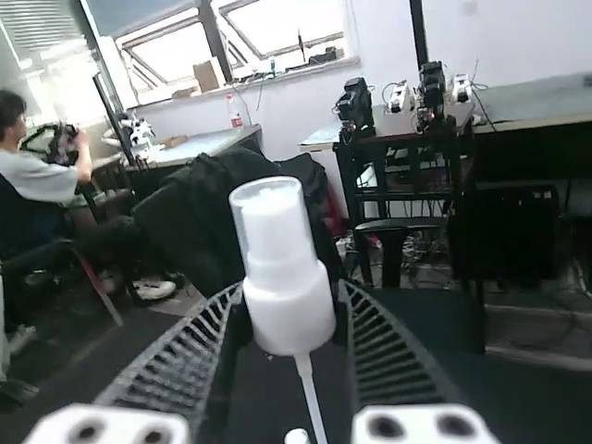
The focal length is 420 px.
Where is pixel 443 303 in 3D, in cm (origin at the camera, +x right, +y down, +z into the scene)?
(33.9, 19.1, 93.0)

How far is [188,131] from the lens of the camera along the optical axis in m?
2.459

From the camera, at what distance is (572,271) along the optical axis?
1.508m

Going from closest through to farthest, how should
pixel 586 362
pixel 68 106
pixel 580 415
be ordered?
pixel 580 415 → pixel 586 362 → pixel 68 106

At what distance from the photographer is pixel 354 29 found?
72.27 inches

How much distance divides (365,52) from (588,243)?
115.9cm

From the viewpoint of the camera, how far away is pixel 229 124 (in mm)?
2309

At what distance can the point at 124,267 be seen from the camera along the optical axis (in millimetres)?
2009

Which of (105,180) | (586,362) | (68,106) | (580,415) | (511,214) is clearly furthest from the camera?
(68,106)

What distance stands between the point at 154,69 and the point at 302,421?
2.519 meters

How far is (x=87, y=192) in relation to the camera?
1866 mm

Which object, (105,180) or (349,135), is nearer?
(349,135)

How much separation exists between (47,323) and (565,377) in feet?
7.189

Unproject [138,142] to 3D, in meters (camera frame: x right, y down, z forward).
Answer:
(-0.774, -0.380, 2.134)

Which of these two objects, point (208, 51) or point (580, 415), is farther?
point (208, 51)

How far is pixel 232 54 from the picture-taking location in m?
2.262

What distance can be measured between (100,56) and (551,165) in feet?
8.319

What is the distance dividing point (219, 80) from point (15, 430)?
2.000 meters

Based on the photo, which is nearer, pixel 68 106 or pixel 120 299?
pixel 120 299

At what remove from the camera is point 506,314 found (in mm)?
1424

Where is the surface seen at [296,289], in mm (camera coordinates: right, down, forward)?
(2, 20, 115)

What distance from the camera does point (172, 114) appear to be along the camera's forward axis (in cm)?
244.8

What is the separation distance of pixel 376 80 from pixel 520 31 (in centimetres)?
58.3
